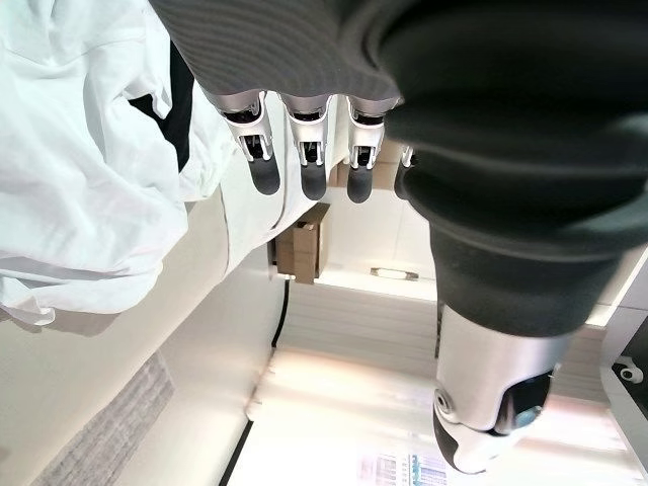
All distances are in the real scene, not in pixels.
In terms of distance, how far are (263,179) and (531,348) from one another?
14.6 cm

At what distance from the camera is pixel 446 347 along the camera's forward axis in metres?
0.10

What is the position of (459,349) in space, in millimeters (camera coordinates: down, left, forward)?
(27, -38, 94)

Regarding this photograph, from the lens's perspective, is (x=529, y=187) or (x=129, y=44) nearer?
(x=529, y=187)

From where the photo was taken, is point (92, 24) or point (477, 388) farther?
point (92, 24)

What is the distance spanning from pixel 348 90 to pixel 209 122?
336 mm

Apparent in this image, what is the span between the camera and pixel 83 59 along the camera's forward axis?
0.21 meters

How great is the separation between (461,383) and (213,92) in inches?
4.71

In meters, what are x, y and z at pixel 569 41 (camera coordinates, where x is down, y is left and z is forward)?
(-0.029, -0.032, 0.042)

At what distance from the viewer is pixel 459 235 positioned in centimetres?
6.2

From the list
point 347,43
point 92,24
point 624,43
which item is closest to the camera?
point 624,43

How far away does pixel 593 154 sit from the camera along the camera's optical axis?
0.04 meters

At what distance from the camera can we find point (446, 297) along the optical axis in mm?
84

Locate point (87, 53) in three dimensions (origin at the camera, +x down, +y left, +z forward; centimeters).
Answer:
(-13.7, 16.0, 20.8)

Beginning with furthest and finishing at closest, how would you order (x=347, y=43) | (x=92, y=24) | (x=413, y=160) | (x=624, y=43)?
(x=92, y=24) > (x=413, y=160) > (x=347, y=43) > (x=624, y=43)

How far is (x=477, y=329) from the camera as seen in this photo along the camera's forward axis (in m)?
0.08

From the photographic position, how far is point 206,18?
0.214 ft

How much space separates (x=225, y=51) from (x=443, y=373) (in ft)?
0.37

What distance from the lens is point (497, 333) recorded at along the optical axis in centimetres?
8.1

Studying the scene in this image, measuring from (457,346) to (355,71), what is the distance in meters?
0.08

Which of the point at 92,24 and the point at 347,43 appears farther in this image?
the point at 92,24

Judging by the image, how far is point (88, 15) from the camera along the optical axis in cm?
20.5

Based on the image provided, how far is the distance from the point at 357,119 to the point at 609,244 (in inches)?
4.12
